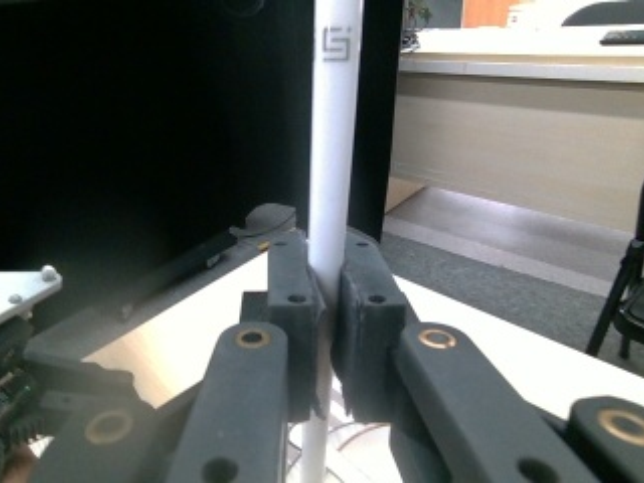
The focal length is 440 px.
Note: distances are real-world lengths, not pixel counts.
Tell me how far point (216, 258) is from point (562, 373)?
1431 mm

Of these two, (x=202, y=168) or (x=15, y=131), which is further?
(x=202, y=168)

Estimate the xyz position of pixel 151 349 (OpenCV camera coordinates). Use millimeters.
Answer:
(-198, 126, 491)

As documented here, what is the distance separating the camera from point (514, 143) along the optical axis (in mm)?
1482

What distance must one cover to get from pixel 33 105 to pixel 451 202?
1764 mm

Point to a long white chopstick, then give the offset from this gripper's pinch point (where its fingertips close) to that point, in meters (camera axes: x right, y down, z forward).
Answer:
[333,151], offset (0.004, -0.023, -0.031)

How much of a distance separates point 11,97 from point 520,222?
1887mm

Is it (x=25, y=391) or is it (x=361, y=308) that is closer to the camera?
(x=361, y=308)

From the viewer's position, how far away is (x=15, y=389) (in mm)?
179

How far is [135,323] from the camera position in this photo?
1493 mm

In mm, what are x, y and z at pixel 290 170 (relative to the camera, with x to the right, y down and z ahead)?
(-129, -287, 1755)

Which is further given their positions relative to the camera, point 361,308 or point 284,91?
point 284,91

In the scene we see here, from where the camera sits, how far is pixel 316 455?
0.357 feet

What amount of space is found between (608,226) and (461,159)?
0.493 meters

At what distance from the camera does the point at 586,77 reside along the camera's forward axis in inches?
49.23

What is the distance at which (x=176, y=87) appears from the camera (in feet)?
4.361

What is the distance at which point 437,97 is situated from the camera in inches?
62.18

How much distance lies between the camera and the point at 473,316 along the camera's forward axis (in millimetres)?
510
